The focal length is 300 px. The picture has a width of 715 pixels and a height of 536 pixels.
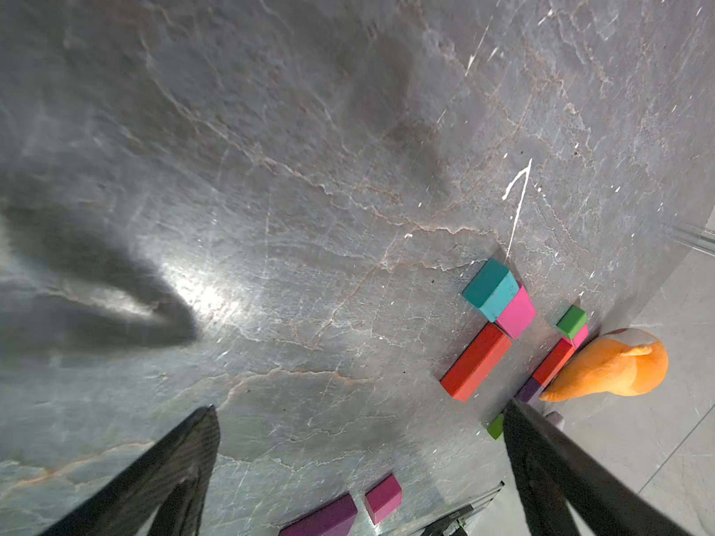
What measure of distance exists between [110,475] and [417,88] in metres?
0.174

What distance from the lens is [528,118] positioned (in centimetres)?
14.3

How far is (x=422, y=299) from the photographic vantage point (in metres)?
0.169

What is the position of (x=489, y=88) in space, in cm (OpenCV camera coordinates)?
(5.5, -7.0, 12.1)

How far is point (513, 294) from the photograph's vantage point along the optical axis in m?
0.195

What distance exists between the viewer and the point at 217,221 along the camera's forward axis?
91mm

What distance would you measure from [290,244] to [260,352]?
0.046 m

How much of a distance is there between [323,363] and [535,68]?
0.161m

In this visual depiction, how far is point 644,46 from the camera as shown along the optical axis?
0.167 m

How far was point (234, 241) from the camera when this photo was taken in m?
0.096

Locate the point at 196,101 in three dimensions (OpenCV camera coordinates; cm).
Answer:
(-4.0, -3.9, 7.4)

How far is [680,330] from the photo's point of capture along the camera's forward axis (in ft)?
2.136

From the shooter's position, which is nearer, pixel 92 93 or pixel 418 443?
pixel 92 93

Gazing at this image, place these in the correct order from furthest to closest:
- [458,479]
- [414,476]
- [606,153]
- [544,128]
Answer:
[458,479]
[414,476]
[606,153]
[544,128]

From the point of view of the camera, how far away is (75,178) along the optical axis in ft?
0.228

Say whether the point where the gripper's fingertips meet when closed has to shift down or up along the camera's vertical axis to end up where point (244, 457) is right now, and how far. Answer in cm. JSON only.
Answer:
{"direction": "down", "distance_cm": 4.0}

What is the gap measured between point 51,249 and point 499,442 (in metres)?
0.580

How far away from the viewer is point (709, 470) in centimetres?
58.6

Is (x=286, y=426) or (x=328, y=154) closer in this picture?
(x=328, y=154)

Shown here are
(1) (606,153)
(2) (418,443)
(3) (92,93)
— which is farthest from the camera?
(2) (418,443)

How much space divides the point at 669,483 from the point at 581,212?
0.743 meters

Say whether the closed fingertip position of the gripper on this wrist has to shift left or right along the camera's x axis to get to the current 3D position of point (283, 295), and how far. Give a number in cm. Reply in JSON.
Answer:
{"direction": "left", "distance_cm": 3.0}

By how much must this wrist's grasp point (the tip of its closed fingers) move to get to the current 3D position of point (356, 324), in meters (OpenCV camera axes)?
(-0.002, -0.022, 0.052)

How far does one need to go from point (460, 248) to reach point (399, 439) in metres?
0.166

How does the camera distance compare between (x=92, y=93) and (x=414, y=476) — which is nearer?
(x=92, y=93)

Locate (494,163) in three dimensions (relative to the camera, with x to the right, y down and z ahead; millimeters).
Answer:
(67, -49, 145)

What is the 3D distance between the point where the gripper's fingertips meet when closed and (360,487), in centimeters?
20.1
